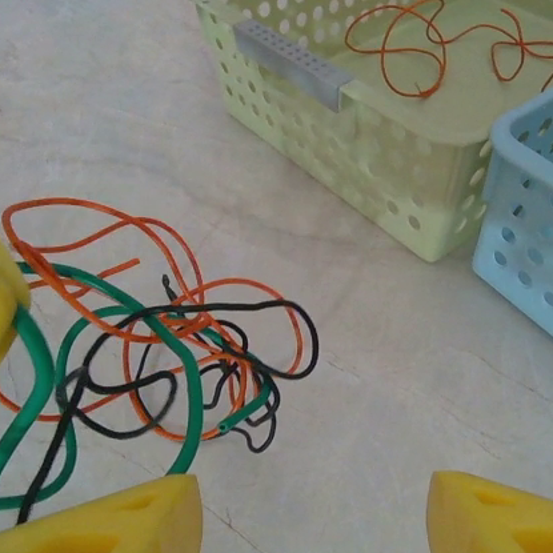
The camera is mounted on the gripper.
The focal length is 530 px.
- To line up with the green basket at x=407, y=160, should the gripper slide right or left?
- right
- If the gripper were moved 68 mm forward, would its fingertips stop short of the green basket at x=407, y=160? Answer yes or no.
- yes
- Based on this camera view, which vertical direction (up or down) moves the gripper away from the green basket at x=407, y=160?
- down
